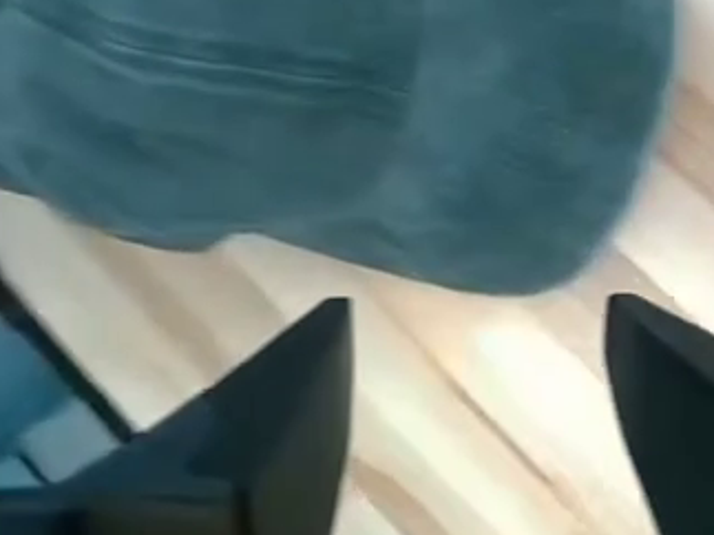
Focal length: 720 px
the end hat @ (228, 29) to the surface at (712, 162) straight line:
15.9 cm
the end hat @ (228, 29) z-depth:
19.8 cm
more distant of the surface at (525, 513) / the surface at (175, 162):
the surface at (525, 513)
